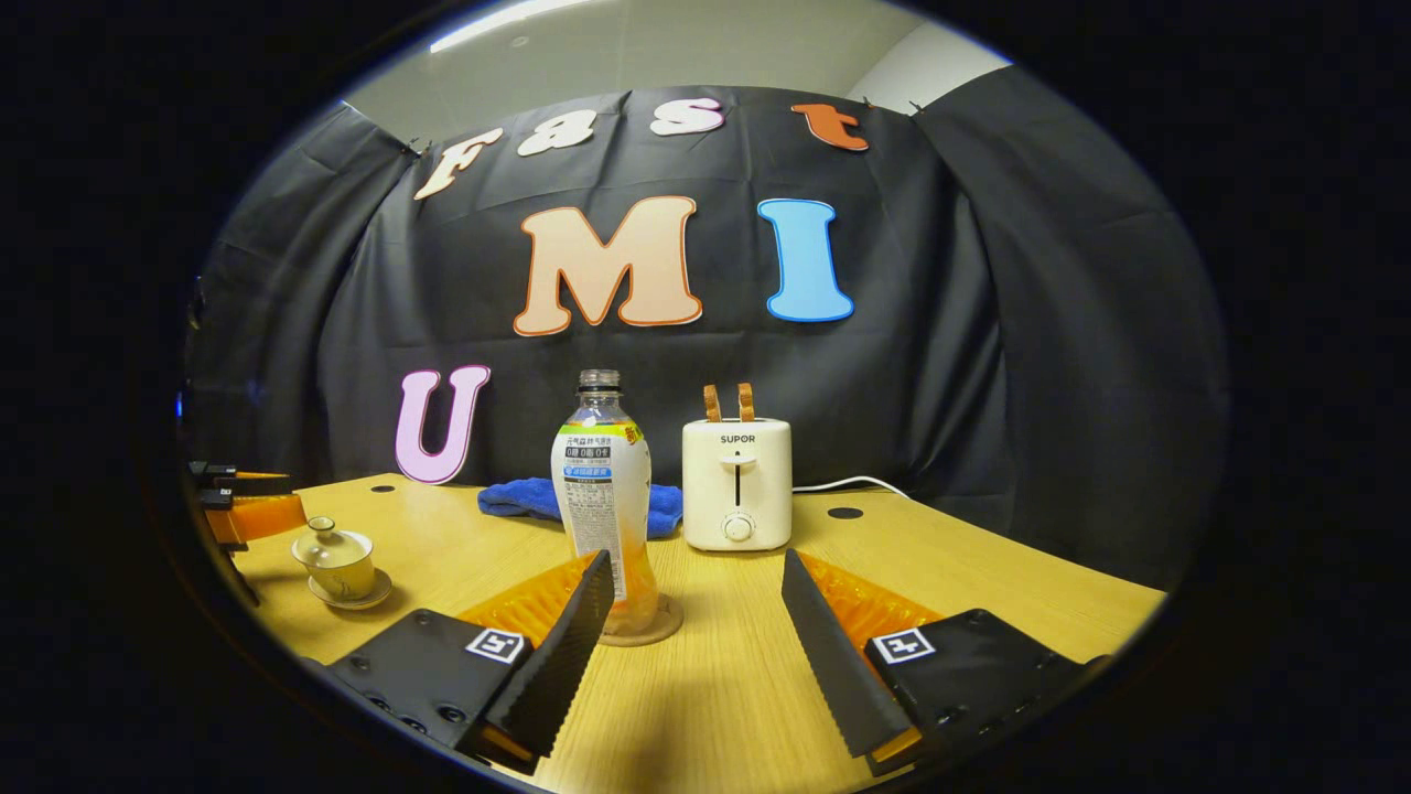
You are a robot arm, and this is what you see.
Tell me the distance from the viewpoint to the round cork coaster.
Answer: 23.5 cm
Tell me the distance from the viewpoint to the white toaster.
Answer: 39.3 cm
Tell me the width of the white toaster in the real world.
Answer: 12.8 cm
